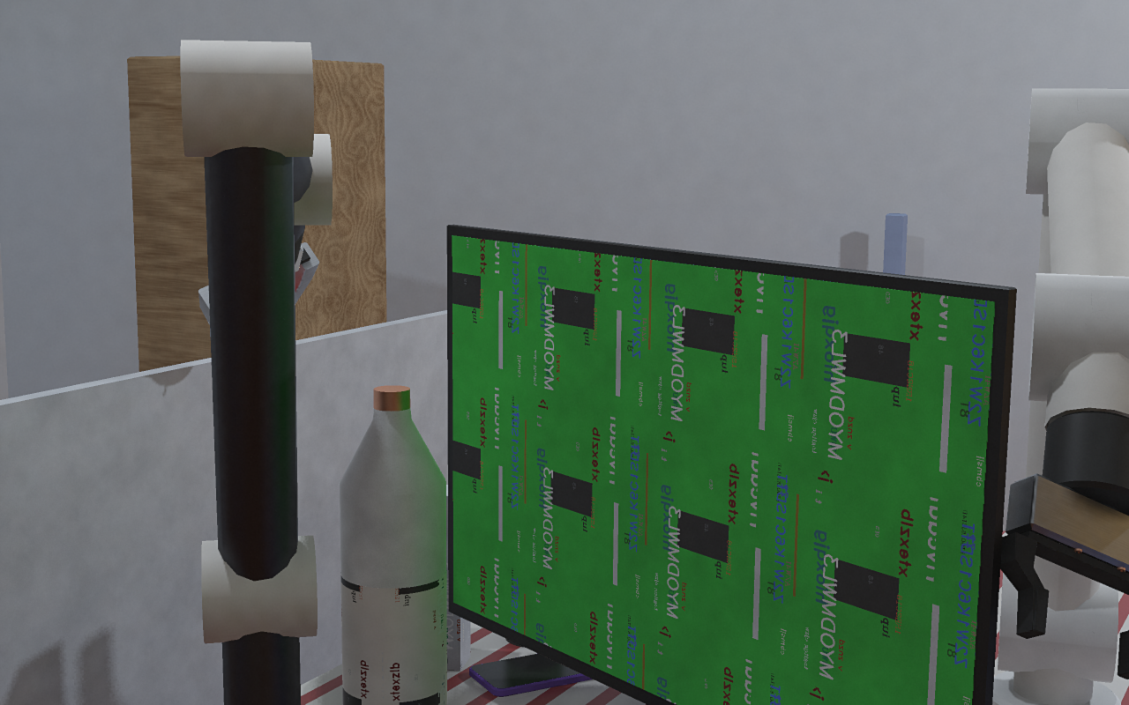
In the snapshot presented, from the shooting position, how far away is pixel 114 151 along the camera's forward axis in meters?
3.91

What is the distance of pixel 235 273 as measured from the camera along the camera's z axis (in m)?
1.04

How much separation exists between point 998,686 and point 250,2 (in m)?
2.99

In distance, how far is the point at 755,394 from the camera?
3.377ft

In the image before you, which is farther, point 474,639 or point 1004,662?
point 474,639

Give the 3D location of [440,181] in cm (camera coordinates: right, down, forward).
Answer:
(-31.7, -43.6, 375.2)

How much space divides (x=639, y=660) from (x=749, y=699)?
12.0 centimetres

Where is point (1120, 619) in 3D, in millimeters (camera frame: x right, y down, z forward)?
(601, 289, 1585)

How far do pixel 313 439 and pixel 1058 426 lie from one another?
1.03m

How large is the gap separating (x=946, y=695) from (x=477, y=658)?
2.069 ft

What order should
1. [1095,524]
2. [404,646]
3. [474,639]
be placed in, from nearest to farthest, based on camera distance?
[1095,524], [404,646], [474,639]

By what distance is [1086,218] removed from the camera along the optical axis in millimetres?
1055

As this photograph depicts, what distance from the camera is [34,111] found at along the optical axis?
3938 millimetres

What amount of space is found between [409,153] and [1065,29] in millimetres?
1616

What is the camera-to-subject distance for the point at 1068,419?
3.092ft

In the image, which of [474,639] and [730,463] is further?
[474,639]

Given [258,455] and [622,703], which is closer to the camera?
[258,455]

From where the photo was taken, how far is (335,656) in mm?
1846

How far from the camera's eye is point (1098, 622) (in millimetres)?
1238

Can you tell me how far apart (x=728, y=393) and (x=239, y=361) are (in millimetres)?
356

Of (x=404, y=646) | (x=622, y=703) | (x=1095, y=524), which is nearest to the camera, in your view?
(x=1095, y=524)

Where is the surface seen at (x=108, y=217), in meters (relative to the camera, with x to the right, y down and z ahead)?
(-1.224, -0.364, 3.945)

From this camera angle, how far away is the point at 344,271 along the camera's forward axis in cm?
266.7
